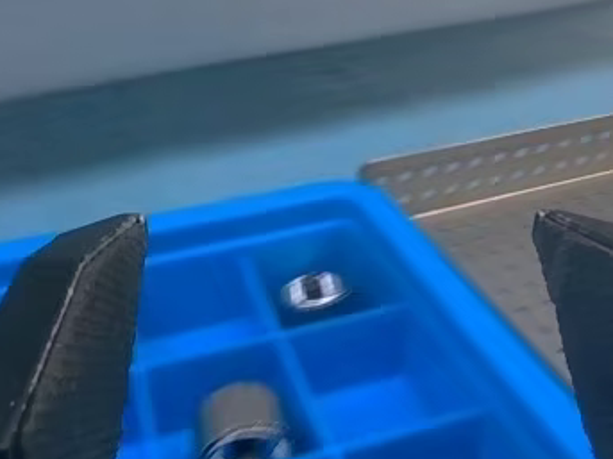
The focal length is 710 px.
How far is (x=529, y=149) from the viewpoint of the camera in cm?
39.9

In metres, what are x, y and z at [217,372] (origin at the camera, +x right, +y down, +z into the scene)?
(-0.032, 0.051, 0.255)

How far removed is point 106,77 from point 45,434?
1.752ft

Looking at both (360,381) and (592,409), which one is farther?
(360,381)

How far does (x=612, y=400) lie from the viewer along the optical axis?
0.281 ft

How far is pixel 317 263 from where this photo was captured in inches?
12.07

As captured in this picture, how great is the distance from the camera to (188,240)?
11.46 inches

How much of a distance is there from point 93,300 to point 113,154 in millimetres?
413

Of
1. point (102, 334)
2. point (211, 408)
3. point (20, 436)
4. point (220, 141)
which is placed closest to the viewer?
point (20, 436)

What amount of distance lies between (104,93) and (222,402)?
387 mm

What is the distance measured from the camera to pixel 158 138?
1.604 feet

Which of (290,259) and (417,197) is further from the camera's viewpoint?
(417,197)

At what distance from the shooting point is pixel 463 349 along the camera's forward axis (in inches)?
9.16

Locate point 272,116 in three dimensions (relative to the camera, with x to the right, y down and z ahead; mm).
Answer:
(-24, -83, 511)

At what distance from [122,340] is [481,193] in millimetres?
334

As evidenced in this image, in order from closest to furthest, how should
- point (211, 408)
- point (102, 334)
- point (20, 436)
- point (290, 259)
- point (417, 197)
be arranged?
point (20, 436)
point (102, 334)
point (211, 408)
point (290, 259)
point (417, 197)

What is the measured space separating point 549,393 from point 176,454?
12.3cm

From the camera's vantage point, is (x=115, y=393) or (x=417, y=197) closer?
(x=115, y=393)

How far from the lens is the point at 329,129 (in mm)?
490

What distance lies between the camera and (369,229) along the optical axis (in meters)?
0.292

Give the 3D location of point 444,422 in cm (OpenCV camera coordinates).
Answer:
(4.1, 5.8, 21.9)

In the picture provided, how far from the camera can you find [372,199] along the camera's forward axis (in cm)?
30.4

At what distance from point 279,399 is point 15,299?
0.183 metres
